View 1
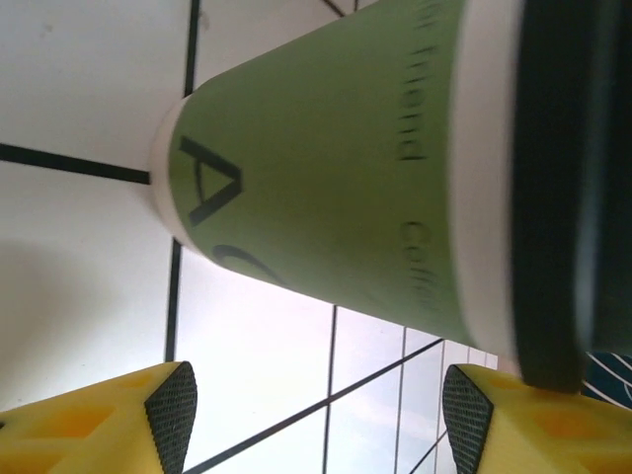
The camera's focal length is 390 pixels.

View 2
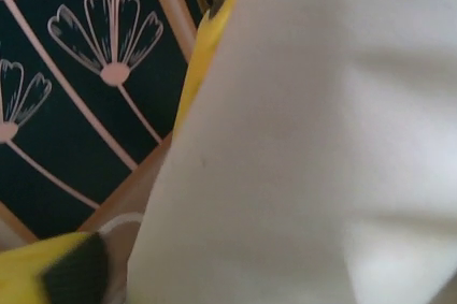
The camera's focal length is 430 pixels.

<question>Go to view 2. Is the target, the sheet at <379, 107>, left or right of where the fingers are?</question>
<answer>right</answer>
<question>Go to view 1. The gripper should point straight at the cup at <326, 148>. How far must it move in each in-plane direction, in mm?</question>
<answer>1 right / 56 up</answer>
